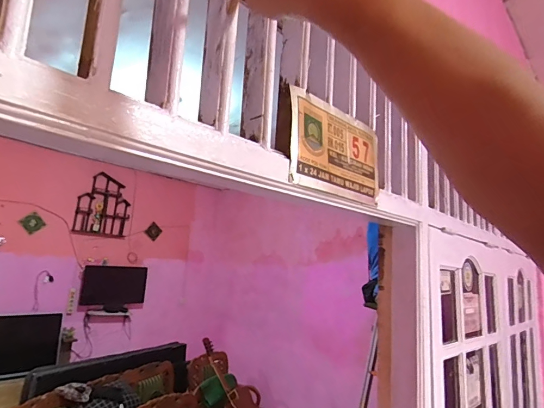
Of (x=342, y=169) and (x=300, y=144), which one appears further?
(x=342, y=169)

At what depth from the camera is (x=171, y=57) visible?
373mm

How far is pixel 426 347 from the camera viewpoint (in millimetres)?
765

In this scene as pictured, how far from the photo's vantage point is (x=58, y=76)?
28.6cm

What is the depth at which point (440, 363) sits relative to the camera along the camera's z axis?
81.1 centimetres

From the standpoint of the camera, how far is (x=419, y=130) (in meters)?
0.26

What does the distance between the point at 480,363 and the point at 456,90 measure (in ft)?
3.56

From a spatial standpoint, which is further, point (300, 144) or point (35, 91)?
point (300, 144)

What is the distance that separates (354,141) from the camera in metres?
0.61

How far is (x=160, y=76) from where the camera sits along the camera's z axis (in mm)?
379

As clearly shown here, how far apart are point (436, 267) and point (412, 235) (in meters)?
0.12

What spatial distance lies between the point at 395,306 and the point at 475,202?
0.57 metres

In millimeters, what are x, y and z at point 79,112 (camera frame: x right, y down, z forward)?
(-159, -76, 295)

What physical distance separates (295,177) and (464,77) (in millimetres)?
278

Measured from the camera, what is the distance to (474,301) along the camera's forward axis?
3.477 ft

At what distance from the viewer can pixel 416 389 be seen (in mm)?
750

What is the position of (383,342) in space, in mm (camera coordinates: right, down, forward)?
(247, 308, 800)

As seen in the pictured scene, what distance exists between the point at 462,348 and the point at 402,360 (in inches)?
10.48

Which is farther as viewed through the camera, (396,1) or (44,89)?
(44,89)

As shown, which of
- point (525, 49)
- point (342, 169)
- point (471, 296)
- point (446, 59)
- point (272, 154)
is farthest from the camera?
point (525, 49)

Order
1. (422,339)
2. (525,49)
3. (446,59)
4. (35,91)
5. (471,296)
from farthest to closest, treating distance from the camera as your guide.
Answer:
(525,49), (471,296), (422,339), (35,91), (446,59)

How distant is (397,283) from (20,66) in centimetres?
74.5

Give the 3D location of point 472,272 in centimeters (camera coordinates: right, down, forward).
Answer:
(59.1, 20.2, 106.3)
